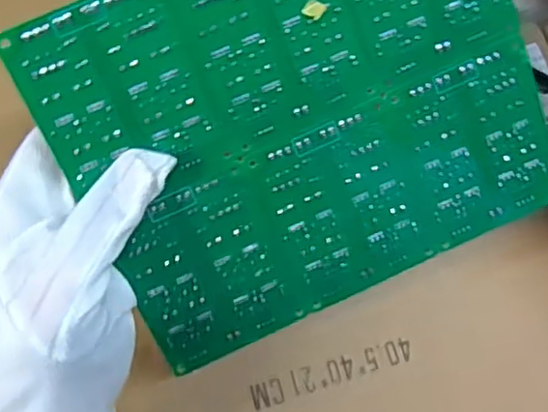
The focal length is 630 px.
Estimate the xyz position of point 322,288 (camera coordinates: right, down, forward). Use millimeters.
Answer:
(23, 38, 312)

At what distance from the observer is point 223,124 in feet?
0.890

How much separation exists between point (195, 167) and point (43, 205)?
65 mm

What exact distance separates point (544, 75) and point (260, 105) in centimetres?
21.6

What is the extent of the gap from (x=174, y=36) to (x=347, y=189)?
10.5 cm

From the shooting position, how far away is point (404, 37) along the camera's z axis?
27.0 centimetres

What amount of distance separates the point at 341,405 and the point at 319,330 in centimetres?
4.0

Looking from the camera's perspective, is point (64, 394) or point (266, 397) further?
point (266, 397)

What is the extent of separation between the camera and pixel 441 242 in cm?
31.6

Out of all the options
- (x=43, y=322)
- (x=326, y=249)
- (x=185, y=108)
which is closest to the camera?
(x=43, y=322)

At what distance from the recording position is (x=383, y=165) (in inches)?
11.53

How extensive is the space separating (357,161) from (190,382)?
15.2 centimetres

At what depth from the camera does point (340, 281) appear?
1.025 ft

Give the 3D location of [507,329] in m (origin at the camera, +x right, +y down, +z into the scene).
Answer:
(0.128, 0.065, 0.358)

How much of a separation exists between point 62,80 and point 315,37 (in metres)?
0.107

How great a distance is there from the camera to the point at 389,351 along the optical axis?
0.360 m

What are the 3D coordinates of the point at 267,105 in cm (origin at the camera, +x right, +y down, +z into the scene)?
(-0.3, -4.5, 27.1)

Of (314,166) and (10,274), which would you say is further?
(314,166)

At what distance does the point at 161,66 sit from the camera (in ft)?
0.844

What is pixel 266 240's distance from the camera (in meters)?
0.296

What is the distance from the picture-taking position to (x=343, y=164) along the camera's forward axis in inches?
11.36

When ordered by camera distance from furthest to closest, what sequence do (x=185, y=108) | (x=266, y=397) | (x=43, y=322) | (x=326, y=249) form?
(x=266, y=397)
(x=326, y=249)
(x=185, y=108)
(x=43, y=322)
